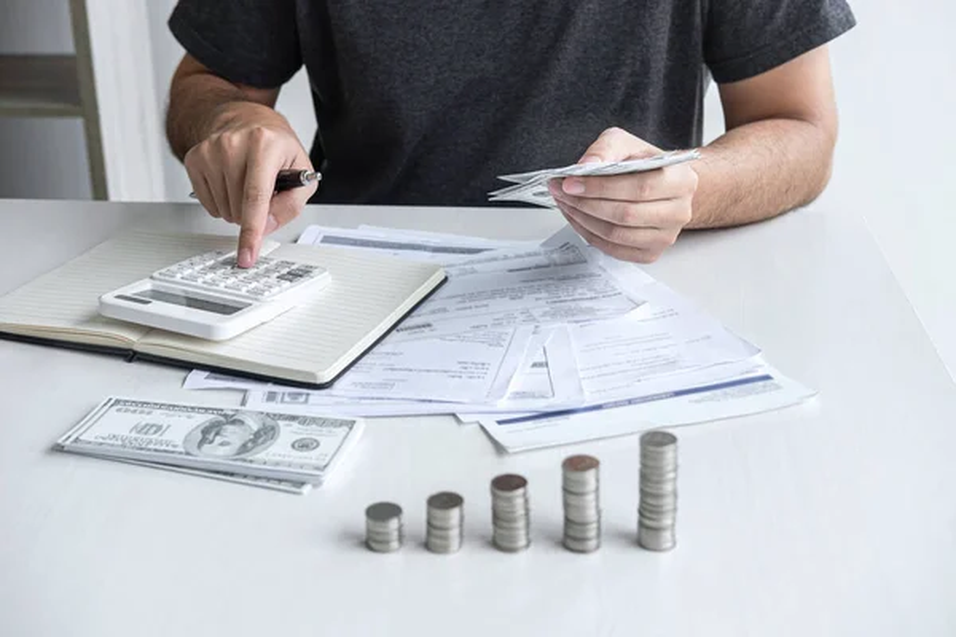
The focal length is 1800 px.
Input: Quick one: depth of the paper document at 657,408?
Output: Roughly 105 cm from the viewpoint.
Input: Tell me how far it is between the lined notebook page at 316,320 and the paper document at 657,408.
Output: Approximately 24 cm.
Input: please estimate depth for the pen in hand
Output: Roughly 130 cm from the viewpoint.
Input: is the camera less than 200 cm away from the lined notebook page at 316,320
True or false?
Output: True
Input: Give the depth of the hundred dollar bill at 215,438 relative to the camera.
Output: 102 cm or so.
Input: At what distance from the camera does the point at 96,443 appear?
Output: About 102 cm from the camera.
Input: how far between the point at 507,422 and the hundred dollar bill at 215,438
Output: roughly 17 cm
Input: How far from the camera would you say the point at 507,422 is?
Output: Approximately 104 cm.
